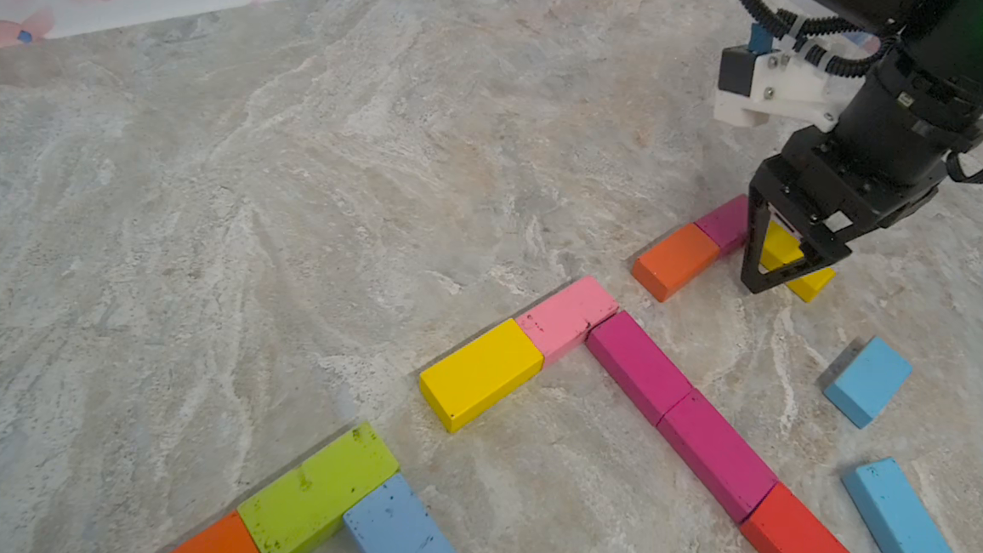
What would the yellow block seen at (497, 362) measure tip to tip?
1. 1.6 in 2. 2.4 in
Answer: 2.
Let's figure out how wide the yellow block seen at (497, 362) is.
1. 0.7 in 2. 2.4 in 3. 0.4 in 4. 1.3 in
Answer: 4.
